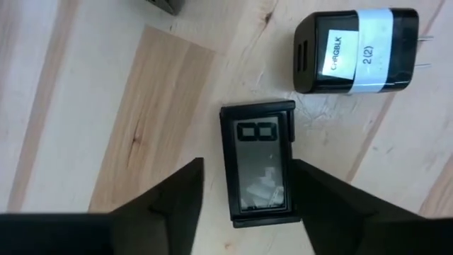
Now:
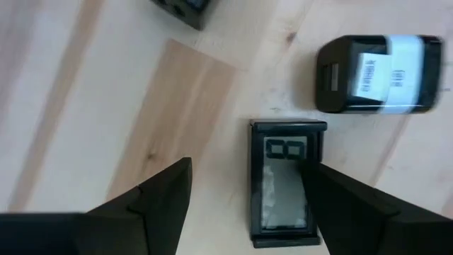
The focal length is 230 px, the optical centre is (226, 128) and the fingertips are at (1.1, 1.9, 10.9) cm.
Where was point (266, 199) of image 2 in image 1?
[242, 181]
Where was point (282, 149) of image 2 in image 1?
[254, 131]
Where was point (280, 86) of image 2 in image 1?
[259, 68]
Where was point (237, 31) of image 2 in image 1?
[212, 14]
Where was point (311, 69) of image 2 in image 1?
[290, 49]
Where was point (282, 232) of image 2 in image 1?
[260, 212]
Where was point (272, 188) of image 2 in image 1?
[247, 170]
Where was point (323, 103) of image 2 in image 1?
[298, 84]
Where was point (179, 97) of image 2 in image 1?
[159, 83]
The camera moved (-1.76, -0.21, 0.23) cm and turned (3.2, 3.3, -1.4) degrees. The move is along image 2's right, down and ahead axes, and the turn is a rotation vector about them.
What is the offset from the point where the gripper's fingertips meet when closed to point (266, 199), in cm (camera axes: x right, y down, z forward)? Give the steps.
Same point in image 1: (242, 181)
Lens distortion: small
Corrected for the turn = (242, 181) rotated by (-3.2, -3.3, 1.4) degrees = (227, 195)
Parallax in x = 227 - 266 = -39 px
Pixels from centre = 227 - 226 = 1 px
Depth = (focal length * move right - pixels from centre * move ahead) / parallax = (230 * (-1.76) - 1 * 0.23) / (-39) = (-404.8 - 0.23) / (-39) = -405.03 / (-39) = 10.4 cm
Right of the camera = (x - centre x) * depth / focal length = (266 - 226) * 10.4 / 230 = 1.8 cm
Down from the camera = (y - centre y) * depth / focal length = (199 - 128) * 10.4 / 230 = 3.2 cm
From the fingertips = (right, down, depth) - fingertips = (1.8, 3.2, 10.4) - (1.1, 1.9, 10.9) = (0.7, 1.3, -0.5) cm
Is that point where the fingertips would close? maybe
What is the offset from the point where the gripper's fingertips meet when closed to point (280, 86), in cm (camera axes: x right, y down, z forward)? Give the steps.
Same point in image 1: (259, 68)
Lens distortion: small
Corrected for the turn = (259, 68) rotated by (-3.2, -3.3, 1.4) degrees = (247, 83)
Parallax in x = 247 - 280 = -33 px
Pixels from centre = 247 - 226 = 21 px
Depth = (focal length * move right - pixels from centre * move ahead) / parallax = (230 * (-1.76) - 21 * 0.23) / (-33) = (-404.8 - 4.83) / (-33) = -409.63 / (-33) = 12.4 cm
Right of the camera = (x - centre x) * depth / focal length = (280 - 226) * 12.4 / 230 = 2.9 cm
Down from the camera = (y - centre y) * depth / focal length = (86 - 128) * 12.4 / 230 = -2.3 cm
From the fingertips = (right, down, depth) - fingertips = (2.9, -2.3, 12.4) - (1.1, 1.9, 10.9) = (1.8, -4.2, 1.5) cm
Is that point where the fingertips would close? no
